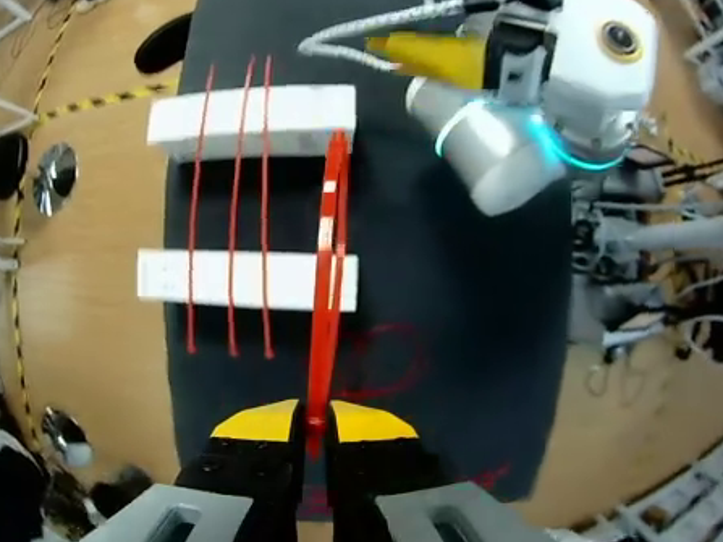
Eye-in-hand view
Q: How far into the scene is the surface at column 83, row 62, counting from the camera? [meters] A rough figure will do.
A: Estimated at 1.14 m.
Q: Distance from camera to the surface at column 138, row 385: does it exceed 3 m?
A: No.
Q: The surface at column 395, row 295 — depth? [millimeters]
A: Maybe 508 mm.
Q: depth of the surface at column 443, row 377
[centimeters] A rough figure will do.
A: Roughly 52 cm from the viewpoint.
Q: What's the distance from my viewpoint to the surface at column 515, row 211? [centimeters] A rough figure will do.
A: Roughly 52 cm from the viewpoint.
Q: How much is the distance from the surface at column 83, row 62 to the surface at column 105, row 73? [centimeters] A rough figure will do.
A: The distance is about 26 cm.
